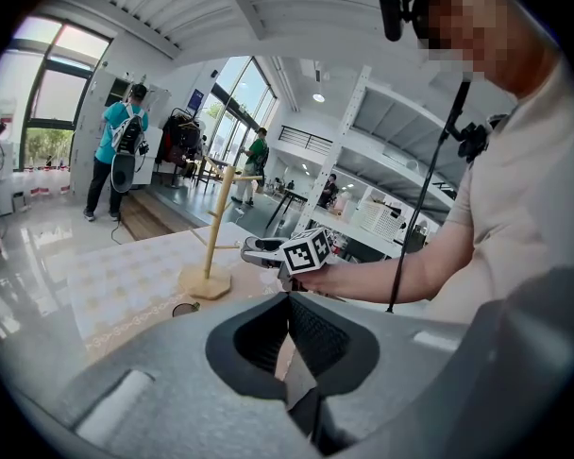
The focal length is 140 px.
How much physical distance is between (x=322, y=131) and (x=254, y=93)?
3038 millimetres

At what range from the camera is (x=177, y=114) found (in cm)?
187.7

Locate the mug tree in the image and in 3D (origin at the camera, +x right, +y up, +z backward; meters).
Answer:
(213, 230), at (-0.186, -0.005, -0.341)

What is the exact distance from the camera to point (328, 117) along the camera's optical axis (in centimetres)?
488.8

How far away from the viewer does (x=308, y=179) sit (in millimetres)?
5458

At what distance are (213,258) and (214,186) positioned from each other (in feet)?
12.714

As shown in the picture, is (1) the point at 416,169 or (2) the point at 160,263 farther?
(1) the point at 416,169

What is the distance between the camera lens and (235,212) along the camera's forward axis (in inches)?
104.55

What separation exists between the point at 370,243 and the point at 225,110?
190.23 inches

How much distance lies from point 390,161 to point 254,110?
566.7 centimetres

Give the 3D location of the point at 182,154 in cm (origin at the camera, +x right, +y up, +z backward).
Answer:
(-194.4, 137.1, -212.1)

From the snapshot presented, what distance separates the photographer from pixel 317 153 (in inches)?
208.19

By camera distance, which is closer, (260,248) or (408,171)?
(260,248)

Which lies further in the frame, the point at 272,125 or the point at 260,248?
the point at 272,125

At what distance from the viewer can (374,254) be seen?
4.436 ft

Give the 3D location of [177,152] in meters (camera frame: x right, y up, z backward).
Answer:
(-2.018, 1.382, -2.039)

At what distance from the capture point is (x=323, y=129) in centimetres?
507.2

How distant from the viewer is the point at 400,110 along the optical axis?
575mm
